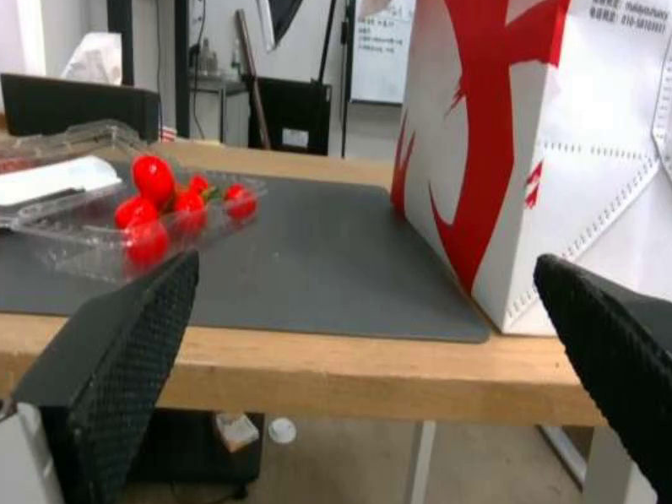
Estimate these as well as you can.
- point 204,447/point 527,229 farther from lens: point 204,447
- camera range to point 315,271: 332 mm
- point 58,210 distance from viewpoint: 310 mm
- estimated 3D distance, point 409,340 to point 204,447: 1102 mm
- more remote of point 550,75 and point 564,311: point 550,75
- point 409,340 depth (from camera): 258 mm
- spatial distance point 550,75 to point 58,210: 347 mm
